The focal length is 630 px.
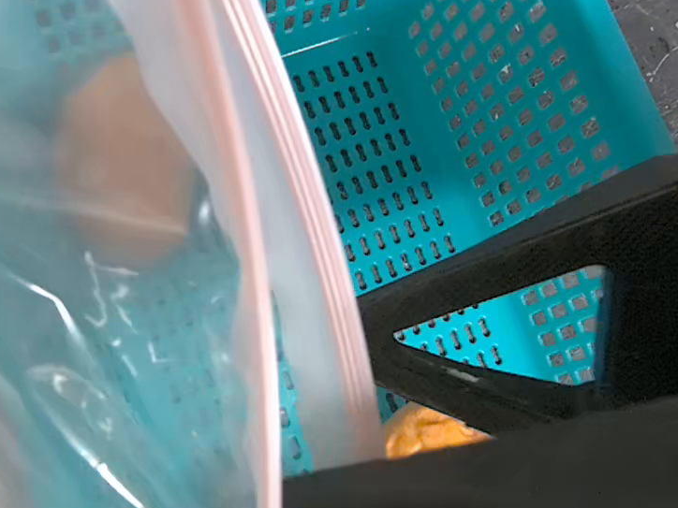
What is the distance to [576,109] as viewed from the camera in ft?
0.94

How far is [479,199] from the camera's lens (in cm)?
34.2

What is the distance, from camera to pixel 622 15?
41.7 cm

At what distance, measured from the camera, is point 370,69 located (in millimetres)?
363

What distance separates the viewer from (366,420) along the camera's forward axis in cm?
9.9

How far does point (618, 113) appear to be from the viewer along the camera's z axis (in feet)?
0.89

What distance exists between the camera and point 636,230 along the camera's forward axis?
0.405ft

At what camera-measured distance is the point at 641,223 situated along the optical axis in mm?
123

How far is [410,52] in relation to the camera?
1.190 ft
